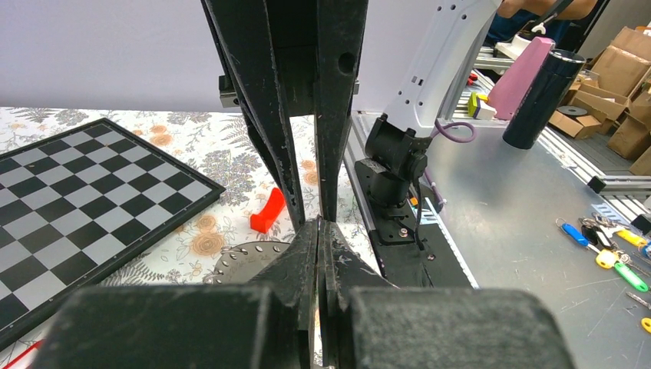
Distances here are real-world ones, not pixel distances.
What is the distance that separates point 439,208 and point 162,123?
56.6cm

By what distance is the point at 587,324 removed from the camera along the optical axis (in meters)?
0.43

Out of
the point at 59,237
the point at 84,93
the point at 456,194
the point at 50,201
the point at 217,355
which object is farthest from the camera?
the point at 84,93

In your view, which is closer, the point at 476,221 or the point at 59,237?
the point at 59,237

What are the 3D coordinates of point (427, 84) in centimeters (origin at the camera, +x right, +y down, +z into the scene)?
(13.0, -13.3, 42.4)

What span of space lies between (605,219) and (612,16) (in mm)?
4279

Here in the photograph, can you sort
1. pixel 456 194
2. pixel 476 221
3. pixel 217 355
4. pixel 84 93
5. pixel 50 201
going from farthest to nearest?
pixel 84 93
pixel 456 194
pixel 476 221
pixel 50 201
pixel 217 355

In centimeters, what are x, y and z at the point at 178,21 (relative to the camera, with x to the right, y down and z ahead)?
(-28.4, -31.8, 62.4)

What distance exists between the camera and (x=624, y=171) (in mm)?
2438

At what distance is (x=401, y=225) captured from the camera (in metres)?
0.52

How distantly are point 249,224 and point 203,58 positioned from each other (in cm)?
39.2

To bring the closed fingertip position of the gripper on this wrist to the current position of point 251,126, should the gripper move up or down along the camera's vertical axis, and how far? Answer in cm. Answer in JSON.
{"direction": "up", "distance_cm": 5.3}

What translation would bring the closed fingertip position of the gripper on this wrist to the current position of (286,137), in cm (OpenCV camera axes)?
(-1.5, -4.0, -0.9)

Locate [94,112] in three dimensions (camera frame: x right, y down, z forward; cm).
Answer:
(-47.6, -15.4, 67.0)

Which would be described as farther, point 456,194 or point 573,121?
point 573,121

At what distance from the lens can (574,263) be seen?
0.52 meters

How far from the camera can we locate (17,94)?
0.66m

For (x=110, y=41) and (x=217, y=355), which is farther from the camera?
(x=110, y=41)

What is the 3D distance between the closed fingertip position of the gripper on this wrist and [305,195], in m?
0.41

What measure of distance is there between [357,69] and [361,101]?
0.69 metres

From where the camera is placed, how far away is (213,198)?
0.51 metres

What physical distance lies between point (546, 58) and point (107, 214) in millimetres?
850

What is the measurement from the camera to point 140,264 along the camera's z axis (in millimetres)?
422

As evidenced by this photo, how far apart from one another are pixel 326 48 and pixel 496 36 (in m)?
1.51

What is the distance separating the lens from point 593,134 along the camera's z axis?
2.79 metres

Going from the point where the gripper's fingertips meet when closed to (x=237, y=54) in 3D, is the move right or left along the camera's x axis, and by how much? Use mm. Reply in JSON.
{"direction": "left", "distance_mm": 32}

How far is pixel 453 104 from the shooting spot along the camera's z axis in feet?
2.64
